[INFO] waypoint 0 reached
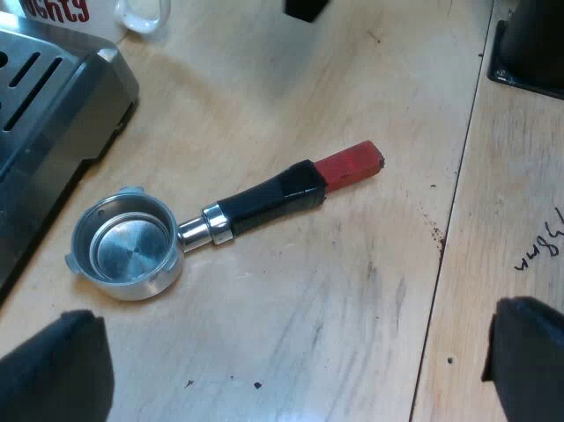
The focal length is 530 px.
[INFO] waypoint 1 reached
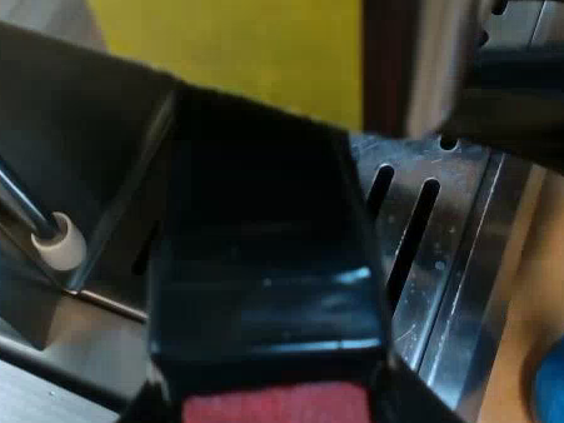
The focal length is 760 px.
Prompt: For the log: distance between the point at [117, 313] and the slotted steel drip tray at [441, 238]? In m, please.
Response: About 0.107 m

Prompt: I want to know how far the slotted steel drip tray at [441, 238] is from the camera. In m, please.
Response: About 0.246 m

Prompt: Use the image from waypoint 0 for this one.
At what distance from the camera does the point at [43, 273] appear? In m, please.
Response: About 0.335 m

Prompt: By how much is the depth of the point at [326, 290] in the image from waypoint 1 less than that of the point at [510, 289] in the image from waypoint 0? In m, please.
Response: 0.271 m

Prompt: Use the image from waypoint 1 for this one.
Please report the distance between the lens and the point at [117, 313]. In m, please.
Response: About 0.241 m

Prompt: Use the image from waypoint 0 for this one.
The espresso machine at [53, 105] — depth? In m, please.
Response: About 0.332 m

